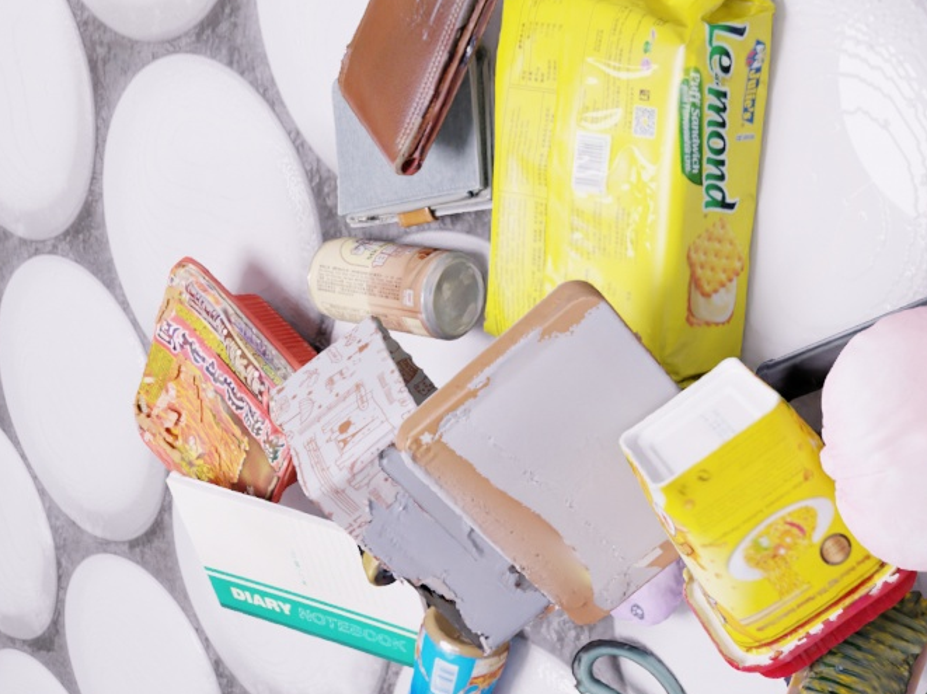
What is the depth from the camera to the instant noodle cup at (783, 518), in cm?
65.3
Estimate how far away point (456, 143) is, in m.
0.805
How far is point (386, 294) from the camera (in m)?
0.825
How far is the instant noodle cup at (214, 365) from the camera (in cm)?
97.9
